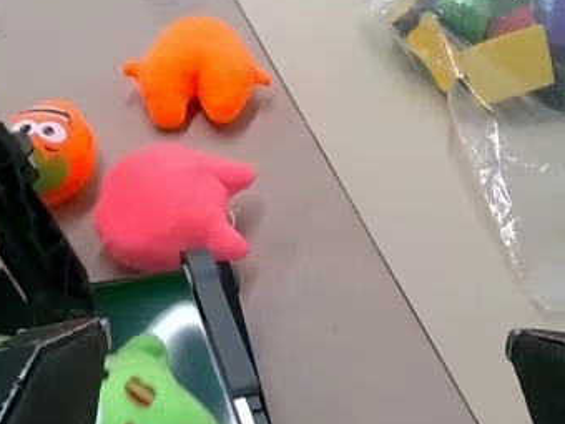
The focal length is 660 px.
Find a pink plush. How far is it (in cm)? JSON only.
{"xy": [171, 202], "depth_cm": 39.6}
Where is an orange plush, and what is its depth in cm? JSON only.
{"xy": [191, 69], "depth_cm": 50.2}
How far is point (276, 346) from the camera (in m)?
0.396
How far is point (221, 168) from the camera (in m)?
0.421
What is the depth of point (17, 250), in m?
0.249
